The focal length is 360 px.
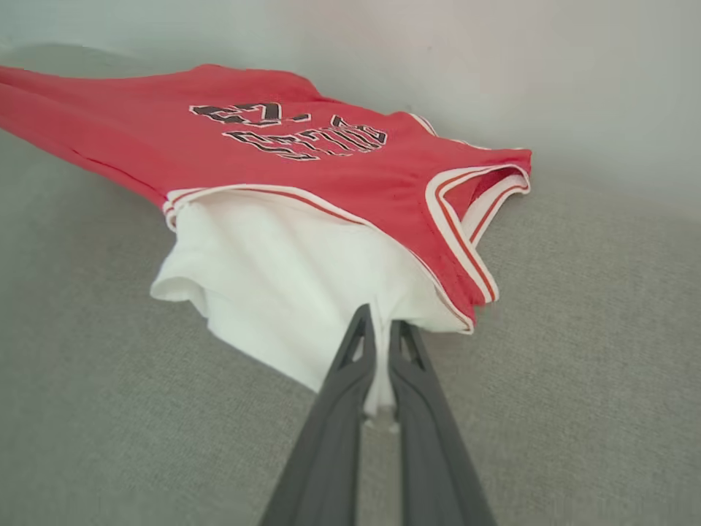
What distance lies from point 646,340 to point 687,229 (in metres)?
0.13

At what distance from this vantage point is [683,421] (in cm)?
21.2

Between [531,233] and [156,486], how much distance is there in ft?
1.05

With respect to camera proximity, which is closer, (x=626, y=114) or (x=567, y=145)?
(x=626, y=114)

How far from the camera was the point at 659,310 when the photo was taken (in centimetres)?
24.8

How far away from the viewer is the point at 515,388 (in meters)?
0.23

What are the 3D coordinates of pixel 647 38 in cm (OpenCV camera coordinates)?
(26.9, -20.5, 29.2)

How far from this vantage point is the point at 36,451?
0.818 ft

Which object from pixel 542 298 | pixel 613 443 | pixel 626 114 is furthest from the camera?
pixel 626 114

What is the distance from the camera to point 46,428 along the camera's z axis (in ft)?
0.83

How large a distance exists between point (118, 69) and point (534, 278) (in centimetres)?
51.1

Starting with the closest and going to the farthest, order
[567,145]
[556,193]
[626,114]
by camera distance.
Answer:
1. [556,193]
2. [626,114]
3. [567,145]

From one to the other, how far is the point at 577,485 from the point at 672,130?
375mm

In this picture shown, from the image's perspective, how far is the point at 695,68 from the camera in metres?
0.29

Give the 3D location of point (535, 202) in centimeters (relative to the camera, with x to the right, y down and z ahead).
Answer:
(16.3, -5.3, 30.2)

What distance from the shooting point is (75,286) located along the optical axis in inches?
11.52

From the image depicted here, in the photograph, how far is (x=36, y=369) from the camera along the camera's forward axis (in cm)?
27.0

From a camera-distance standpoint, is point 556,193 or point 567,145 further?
point 567,145

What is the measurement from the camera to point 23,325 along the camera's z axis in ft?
0.93

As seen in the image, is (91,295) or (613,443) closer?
(613,443)

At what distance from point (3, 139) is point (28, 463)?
1.077ft

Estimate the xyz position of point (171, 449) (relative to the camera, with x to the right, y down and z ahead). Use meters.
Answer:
(-0.113, 0.119, 0.237)

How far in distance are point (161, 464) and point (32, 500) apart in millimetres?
91
